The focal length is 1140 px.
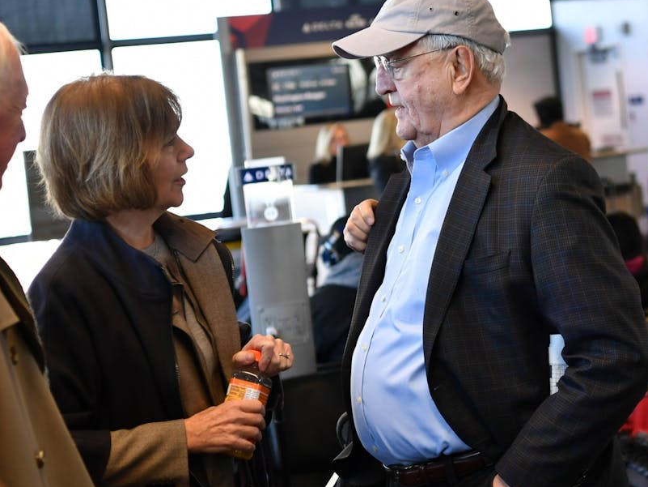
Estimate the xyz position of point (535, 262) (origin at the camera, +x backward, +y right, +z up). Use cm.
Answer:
(-187, 35, -3)

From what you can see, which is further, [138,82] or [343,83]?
[343,83]

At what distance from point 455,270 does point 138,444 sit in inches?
23.5

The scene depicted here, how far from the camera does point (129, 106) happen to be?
2.00 metres

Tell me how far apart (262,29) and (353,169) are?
55.0 inches

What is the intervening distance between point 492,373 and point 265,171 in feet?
6.18

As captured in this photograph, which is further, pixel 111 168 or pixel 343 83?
pixel 343 83

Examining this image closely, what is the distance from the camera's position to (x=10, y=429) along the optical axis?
143cm

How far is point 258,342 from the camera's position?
207 centimetres

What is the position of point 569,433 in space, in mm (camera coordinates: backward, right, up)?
(-1812, 393, -304)

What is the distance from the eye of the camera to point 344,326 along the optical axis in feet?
13.5

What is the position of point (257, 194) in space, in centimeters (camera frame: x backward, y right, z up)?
(-364, -21, 16)

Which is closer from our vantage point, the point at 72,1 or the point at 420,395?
the point at 420,395

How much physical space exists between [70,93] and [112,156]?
14 cm

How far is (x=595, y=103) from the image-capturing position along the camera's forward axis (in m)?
17.0

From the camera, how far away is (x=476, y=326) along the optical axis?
1.91 metres

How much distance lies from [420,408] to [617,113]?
49.2ft

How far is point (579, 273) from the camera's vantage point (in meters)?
1.83

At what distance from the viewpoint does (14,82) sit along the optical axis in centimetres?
158

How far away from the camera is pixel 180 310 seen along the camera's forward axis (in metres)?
2.04

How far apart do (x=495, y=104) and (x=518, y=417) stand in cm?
58
